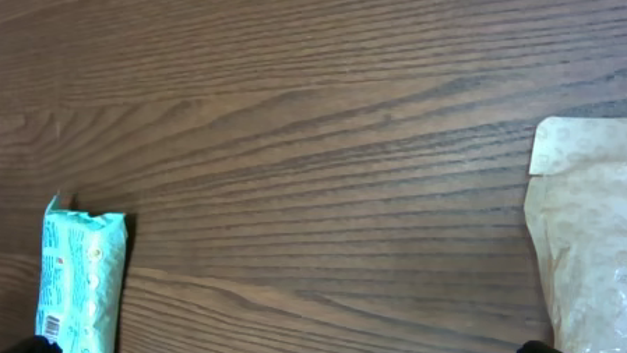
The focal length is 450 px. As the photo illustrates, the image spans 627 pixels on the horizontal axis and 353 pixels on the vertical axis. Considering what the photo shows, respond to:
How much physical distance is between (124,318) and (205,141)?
148mm

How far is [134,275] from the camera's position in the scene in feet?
1.06

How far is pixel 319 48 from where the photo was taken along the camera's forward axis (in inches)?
10.65

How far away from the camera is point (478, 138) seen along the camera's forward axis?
0.755ft

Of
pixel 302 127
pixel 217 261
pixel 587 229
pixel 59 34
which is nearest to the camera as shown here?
pixel 587 229

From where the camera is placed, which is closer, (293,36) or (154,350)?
(293,36)

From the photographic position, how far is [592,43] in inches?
8.34

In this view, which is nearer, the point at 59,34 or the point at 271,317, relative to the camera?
the point at 271,317

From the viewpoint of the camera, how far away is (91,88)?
13.92 inches

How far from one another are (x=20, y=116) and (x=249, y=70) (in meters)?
0.24

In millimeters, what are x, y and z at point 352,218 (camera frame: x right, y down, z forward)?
(22, 24, 256)

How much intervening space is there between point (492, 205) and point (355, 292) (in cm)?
8.7

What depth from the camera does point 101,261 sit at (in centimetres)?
30.5

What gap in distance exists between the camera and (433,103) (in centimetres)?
24.1

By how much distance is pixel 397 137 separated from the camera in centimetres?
24.8

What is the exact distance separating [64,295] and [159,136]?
13.8cm

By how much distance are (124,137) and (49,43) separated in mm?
125

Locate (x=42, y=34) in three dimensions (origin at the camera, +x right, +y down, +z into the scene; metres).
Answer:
(-0.233, -0.122, 0.383)

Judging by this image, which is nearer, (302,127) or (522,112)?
(522,112)

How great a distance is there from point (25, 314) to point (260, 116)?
11.17 inches

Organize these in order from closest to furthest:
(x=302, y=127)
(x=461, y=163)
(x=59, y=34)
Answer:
(x=461, y=163) → (x=302, y=127) → (x=59, y=34)

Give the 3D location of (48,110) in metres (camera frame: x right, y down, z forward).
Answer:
(-0.225, -0.056, 0.376)

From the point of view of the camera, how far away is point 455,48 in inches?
9.35
